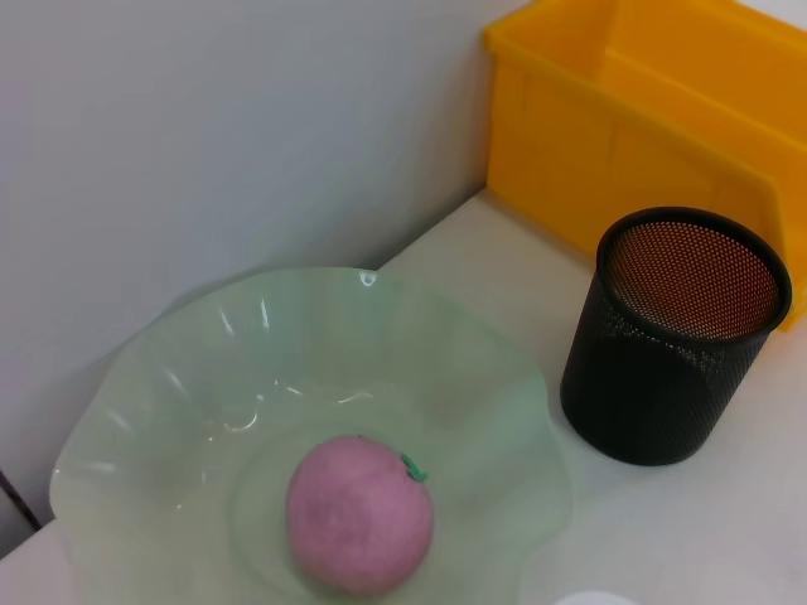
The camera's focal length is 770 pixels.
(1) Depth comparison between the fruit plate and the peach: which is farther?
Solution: the fruit plate
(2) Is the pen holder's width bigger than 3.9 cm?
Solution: yes
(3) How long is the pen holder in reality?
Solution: 12.6 cm
